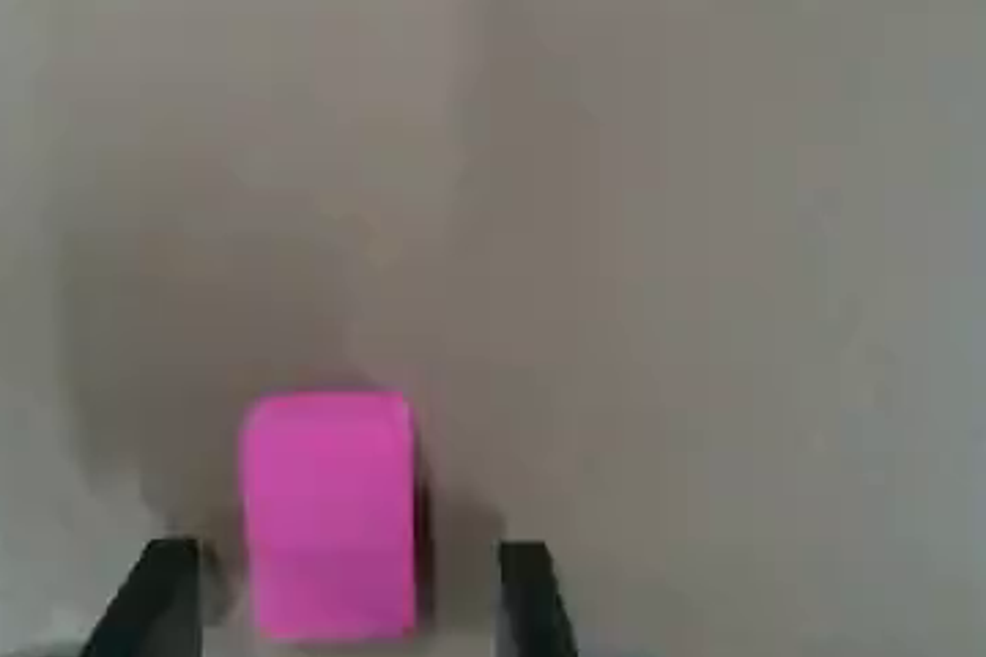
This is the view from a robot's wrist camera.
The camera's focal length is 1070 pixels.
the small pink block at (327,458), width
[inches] about 0.9 in
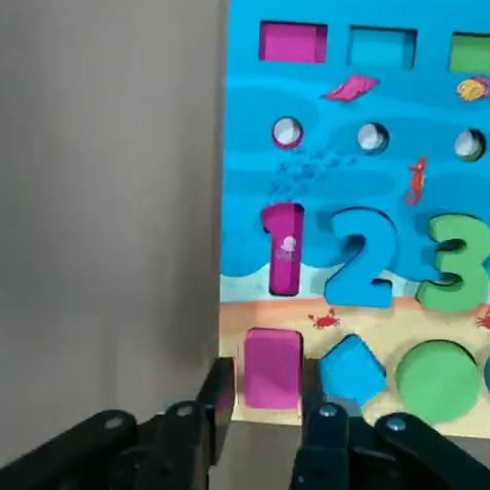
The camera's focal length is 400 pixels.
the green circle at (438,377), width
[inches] about 1.4 in
